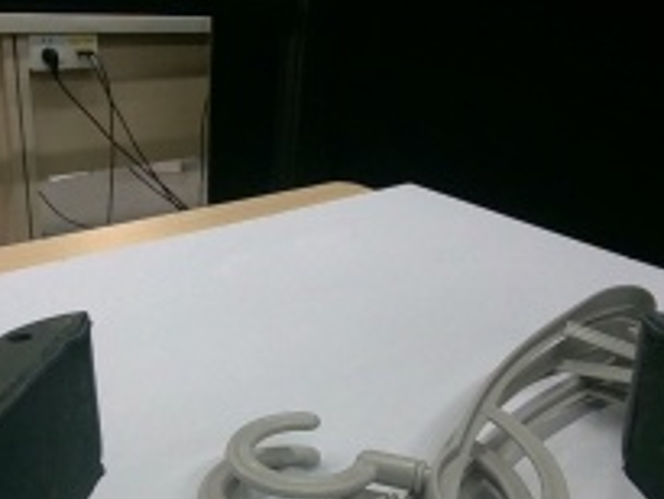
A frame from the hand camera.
What distance separates pixel (228,46) from the camera? In feet, please. Tell me briefly.
Roughly 5.1 feet from the viewpoint.
Estimate the distance that separates pixel (186,105) and pixel (289,183). In feet, please. Tell me briefly.
They're about 1.6 feet apart.
closest to cam between pixel (419,150) and pixel (289,183)? Tell me briefly.
That's pixel (419,150).
What's the depth of pixel (257,277) in this frame? In feet, please. Tell me briefly.
Pixel (257,277) sits about 1.8 feet away.
Farther one, pixel (228,124) or pixel (186,105)? Tell me briefly.
Farther: pixel (186,105)
What's the distance to pixel (571,383) from the camera position? In feet, please. Tell me briefly.
Close to 1.3 feet.
